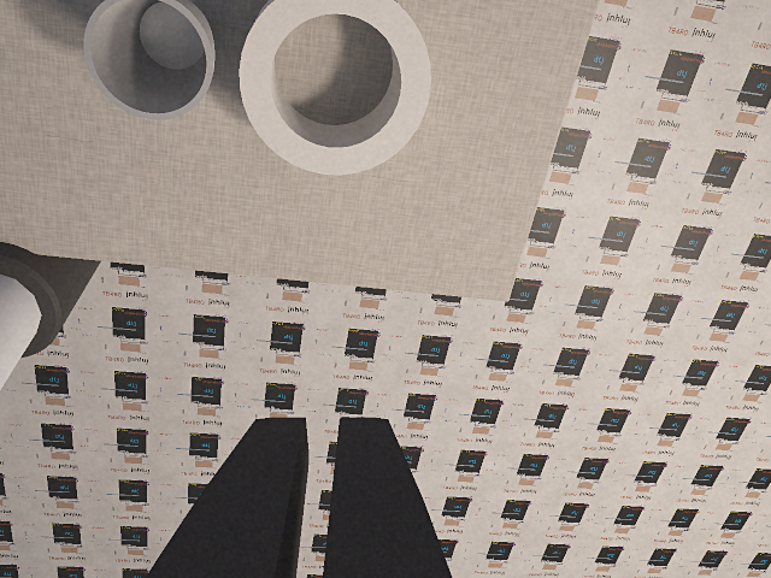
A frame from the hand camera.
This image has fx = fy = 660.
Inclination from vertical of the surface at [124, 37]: 10°
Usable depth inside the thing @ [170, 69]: 7 centimetres
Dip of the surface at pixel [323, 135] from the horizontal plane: 90°
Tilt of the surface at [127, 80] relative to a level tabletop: 83°
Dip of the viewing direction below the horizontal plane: 59°
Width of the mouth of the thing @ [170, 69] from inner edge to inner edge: 6 centimetres
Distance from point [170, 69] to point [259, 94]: 7 centimetres
